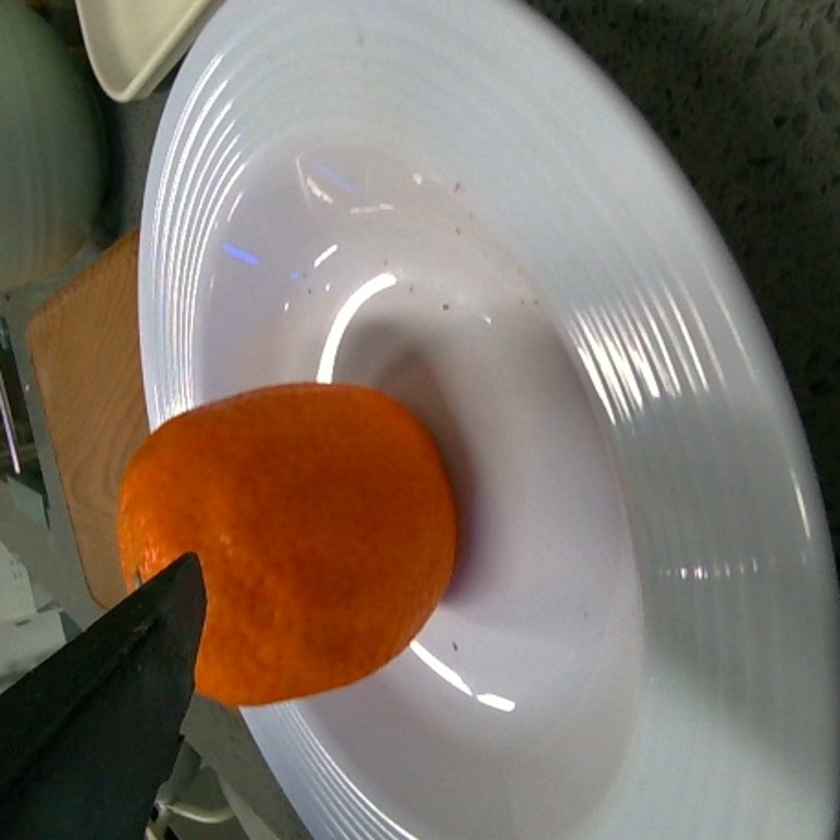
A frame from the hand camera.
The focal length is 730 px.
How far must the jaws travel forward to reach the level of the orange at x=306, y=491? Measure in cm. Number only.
3.6
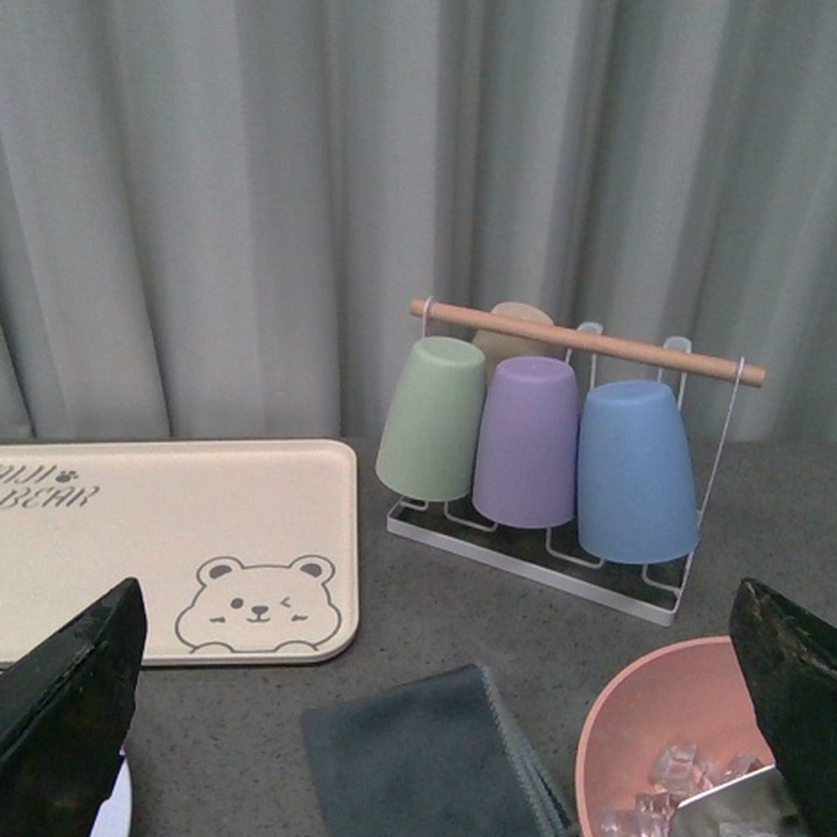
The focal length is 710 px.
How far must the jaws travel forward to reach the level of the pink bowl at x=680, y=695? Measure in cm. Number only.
17.2
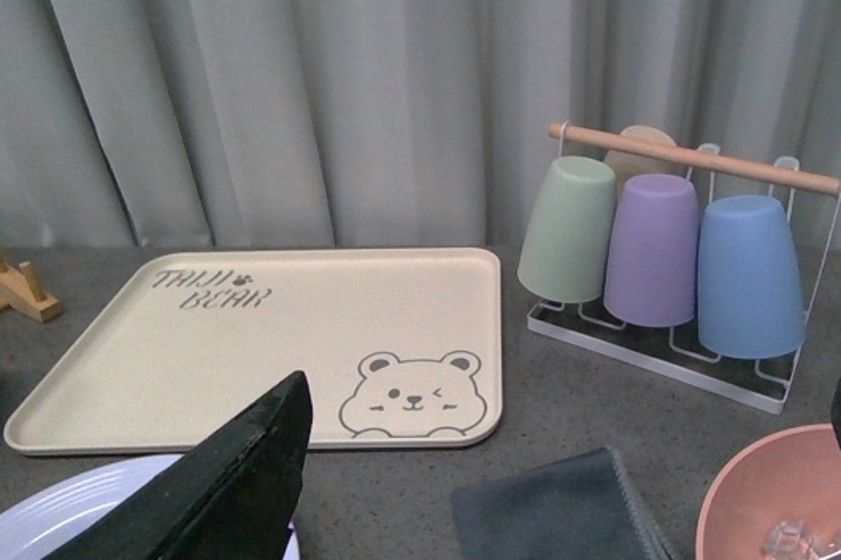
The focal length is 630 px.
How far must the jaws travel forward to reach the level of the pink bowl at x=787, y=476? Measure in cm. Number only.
17.0
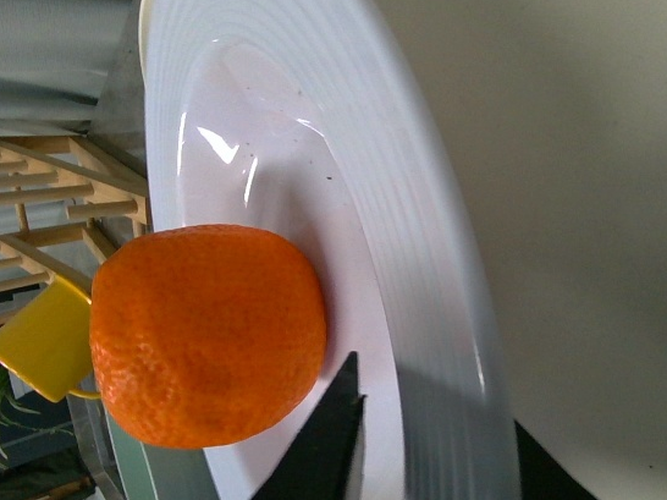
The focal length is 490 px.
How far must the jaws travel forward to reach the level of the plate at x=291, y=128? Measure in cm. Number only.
7.7
